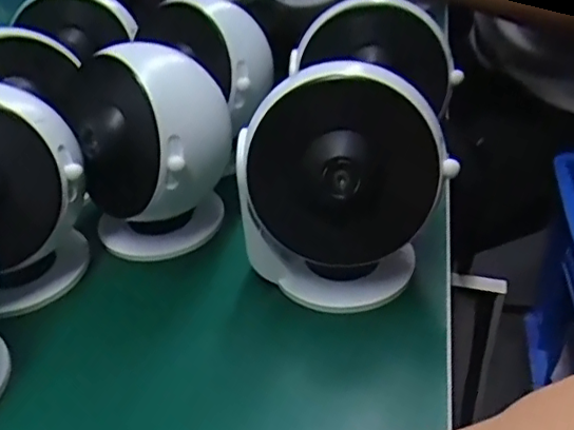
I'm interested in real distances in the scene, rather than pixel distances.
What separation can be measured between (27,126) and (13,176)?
28mm

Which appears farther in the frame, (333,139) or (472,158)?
(472,158)

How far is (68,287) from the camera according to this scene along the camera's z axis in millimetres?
385

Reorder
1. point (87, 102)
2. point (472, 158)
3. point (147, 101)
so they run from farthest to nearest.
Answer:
1. point (472, 158)
2. point (87, 102)
3. point (147, 101)

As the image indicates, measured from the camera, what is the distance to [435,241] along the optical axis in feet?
1.23

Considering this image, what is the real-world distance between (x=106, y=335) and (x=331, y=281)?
14.3 cm

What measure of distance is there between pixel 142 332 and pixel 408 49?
0.812ft

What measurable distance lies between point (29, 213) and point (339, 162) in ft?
0.56

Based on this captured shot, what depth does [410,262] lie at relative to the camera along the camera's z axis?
0.36 metres

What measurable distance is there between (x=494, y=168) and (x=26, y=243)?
543 mm

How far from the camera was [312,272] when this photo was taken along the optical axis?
0.36m

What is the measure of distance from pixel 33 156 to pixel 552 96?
76.3 centimetres

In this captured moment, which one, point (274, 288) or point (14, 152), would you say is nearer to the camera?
point (14, 152)

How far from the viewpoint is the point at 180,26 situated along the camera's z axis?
0.42 metres

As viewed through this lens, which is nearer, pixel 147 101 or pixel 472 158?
pixel 147 101

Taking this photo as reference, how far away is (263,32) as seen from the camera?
0.44m

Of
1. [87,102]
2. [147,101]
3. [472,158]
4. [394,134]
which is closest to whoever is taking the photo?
[394,134]

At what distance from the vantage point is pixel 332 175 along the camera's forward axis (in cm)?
30.0

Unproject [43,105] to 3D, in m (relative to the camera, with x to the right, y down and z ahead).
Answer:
(-0.140, -0.063, 0.352)

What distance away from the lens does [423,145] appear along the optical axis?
0.30 meters

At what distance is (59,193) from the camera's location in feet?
1.10

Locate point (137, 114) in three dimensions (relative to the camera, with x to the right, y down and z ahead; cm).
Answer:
(-8.3, -5.6, 34.1)

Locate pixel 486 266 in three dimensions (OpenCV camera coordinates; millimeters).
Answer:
(320, 82, 976)
